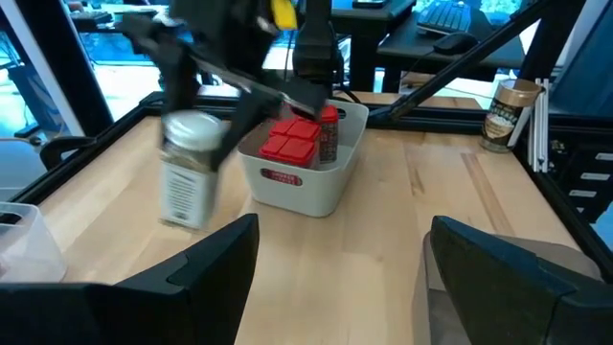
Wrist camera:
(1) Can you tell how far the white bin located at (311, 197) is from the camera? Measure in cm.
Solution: approx. 38.4 centimeters
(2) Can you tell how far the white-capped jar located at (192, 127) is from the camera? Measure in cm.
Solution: approx. 25.3 centimeters
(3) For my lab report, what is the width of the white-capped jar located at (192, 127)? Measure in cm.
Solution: approx. 4.1 centimeters
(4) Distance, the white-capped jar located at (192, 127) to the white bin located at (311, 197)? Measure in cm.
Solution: approx. 17.6 centimeters
